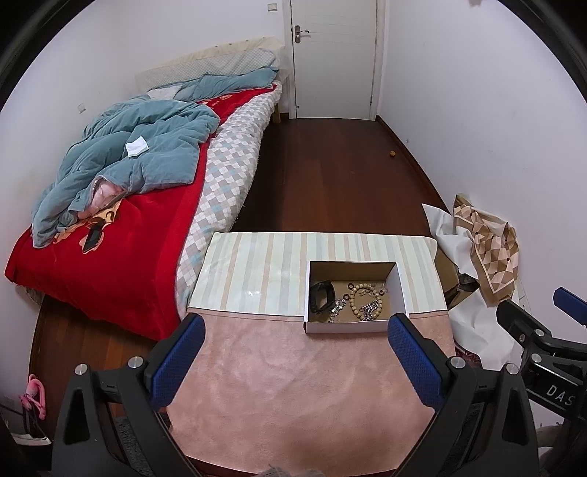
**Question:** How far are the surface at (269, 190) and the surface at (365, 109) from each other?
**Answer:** Approximately 62.7 inches

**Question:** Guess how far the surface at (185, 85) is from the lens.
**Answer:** Approximately 59.9 inches

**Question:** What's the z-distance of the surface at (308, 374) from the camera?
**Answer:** Approximately 14.1 inches

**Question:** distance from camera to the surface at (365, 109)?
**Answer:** Approximately 78.5 inches

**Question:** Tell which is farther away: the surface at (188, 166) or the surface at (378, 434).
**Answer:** The surface at (188, 166)

